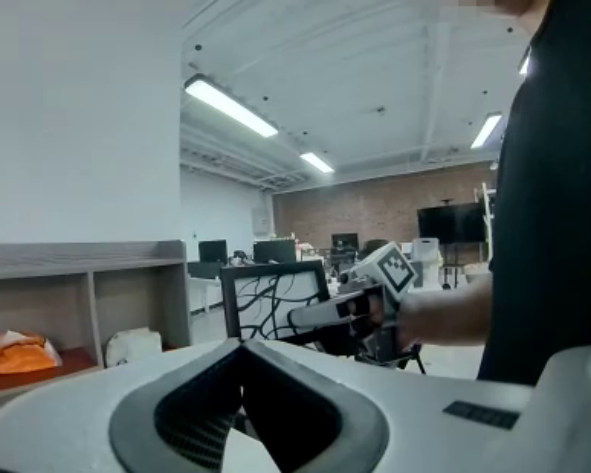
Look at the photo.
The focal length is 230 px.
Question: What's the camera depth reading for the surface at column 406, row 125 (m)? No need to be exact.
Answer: The surface at column 406, row 125 sits about 3.6 m away.

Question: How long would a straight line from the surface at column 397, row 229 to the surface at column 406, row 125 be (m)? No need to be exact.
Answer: Just about 2.0 m.

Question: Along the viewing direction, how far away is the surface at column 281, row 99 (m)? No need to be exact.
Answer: Its depth is about 2.6 m.

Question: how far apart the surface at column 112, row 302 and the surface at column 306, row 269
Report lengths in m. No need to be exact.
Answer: Roughly 0.5 m in a straight line.

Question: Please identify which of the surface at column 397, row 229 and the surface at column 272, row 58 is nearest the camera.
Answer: The surface at column 272, row 58 sits closer.

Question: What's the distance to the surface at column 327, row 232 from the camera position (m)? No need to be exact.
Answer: Roughly 5.0 m.

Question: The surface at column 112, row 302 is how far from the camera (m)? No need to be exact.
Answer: It's about 0.5 m away.

